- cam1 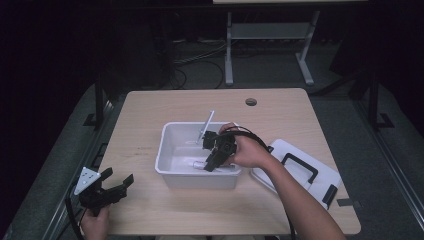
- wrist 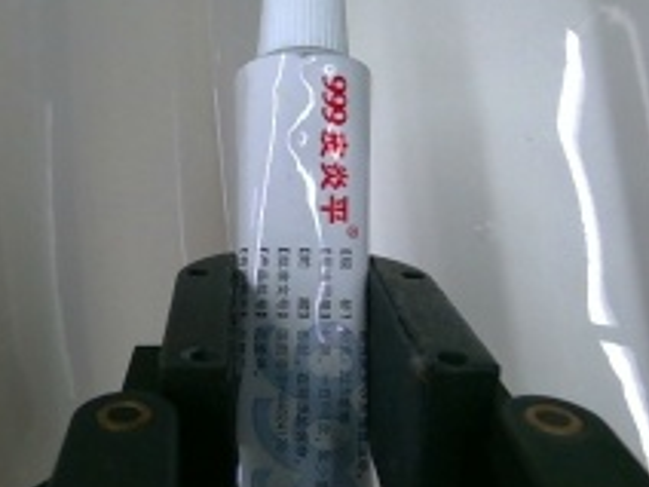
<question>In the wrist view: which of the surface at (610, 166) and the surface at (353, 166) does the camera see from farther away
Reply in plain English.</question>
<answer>In terms of distance to the camera, between the surface at (610, 166) and the surface at (353, 166) the larger belongs to the surface at (610, 166).</answer>
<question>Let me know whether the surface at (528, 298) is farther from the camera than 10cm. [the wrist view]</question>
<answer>yes</answer>
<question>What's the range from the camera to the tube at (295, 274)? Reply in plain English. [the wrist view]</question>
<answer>The scene depth at the tube at (295, 274) is 8.1cm.</answer>
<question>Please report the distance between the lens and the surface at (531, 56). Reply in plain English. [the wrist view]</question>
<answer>The surface at (531, 56) lies at roughly 20.7cm from the camera.</answer>
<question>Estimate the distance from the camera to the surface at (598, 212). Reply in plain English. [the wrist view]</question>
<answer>The distance between the camera and the surface at (598, 212) comes out to 20.0cm.</answer>
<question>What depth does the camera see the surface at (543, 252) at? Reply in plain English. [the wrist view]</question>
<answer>The distance between the lens and the surface at (543, 252) is 19.9cm.</answer>
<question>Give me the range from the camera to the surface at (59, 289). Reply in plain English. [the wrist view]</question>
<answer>The camera sees the surface at (59, 289) at a depth of 20.3cm.</answer>
